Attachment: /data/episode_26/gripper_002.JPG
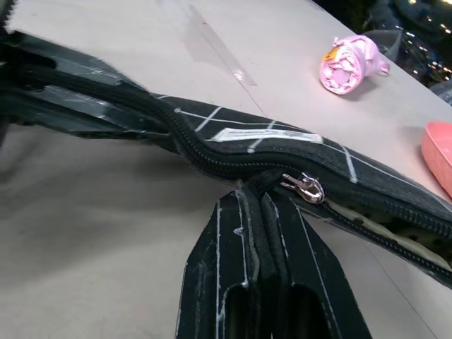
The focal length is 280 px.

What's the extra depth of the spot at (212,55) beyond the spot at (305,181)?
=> 232 millimetres
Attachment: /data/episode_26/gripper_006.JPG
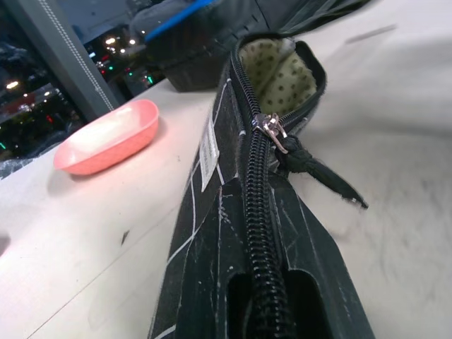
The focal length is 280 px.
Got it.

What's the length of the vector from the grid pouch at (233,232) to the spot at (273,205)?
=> 13 millimetres
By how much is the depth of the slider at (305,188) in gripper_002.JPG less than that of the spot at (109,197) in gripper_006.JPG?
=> 207 millimetres
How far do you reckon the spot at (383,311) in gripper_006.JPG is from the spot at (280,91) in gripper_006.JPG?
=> 112 millimetres
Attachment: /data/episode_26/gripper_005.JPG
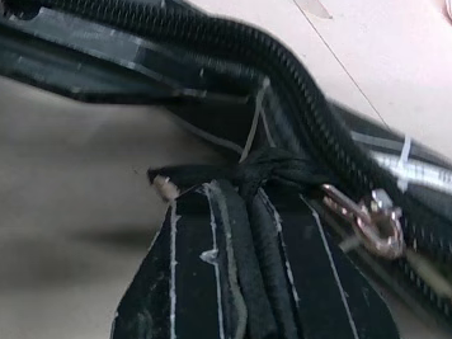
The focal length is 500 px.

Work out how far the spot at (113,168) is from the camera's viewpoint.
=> 178 millimetres
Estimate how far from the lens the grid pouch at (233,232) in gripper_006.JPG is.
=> 65 millimetres
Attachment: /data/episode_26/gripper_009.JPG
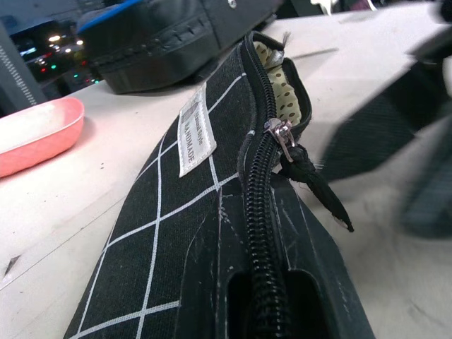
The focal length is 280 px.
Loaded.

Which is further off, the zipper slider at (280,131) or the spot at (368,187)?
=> the spot at (368,187)
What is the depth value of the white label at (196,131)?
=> 148 millimetres
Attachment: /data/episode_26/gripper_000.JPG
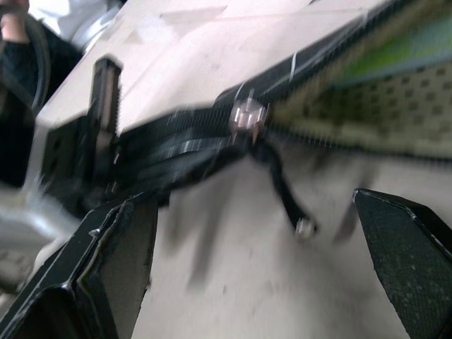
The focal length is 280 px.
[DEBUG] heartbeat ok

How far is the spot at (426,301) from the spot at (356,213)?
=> 50 millimetres
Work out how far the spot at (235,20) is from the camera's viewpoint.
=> 270 millimetres
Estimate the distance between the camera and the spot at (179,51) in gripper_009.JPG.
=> 364 millimetres
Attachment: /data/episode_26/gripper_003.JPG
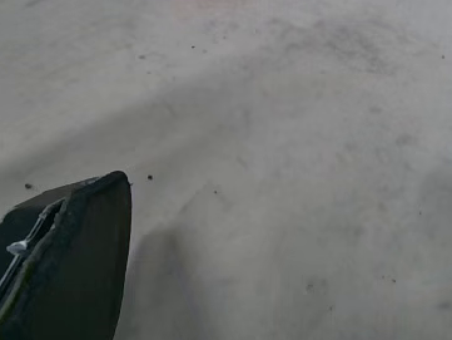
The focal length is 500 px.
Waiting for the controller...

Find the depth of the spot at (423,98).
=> 132 millimetres
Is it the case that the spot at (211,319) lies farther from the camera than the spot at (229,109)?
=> nope
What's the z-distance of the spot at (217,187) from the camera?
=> 116 millimetres
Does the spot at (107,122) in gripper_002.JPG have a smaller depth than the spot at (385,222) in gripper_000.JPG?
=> nope
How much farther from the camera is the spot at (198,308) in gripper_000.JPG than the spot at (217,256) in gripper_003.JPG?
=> 30 millimetres
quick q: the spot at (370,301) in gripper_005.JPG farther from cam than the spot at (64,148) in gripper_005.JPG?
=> nope
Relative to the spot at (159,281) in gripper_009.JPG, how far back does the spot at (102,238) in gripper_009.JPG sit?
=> 76 millimetres
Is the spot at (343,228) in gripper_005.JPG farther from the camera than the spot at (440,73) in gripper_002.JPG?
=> nope
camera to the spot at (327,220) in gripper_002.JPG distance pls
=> 96 millimetres
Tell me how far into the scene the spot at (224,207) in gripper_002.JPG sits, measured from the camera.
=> 79 millimetres
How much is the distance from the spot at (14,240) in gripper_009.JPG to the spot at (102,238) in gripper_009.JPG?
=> 77 millimetres
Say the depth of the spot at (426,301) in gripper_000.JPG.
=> 66 millimetres
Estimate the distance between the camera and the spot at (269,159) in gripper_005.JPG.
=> 91 millimetres
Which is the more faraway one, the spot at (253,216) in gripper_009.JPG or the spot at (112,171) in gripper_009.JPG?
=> the spot at (112,171) in gripper_009.JPG
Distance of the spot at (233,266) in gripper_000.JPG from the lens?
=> 136 millimetres
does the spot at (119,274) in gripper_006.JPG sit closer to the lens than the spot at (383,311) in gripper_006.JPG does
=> nope
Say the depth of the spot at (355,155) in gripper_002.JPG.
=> 108 millimetres
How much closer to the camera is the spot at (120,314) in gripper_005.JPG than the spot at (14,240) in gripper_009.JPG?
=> 139 millimetres
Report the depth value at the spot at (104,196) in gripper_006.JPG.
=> 302 millimetres
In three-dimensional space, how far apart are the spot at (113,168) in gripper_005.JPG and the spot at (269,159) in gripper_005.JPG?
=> 100 millimetres
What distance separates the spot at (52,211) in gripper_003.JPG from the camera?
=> 75 millimetres
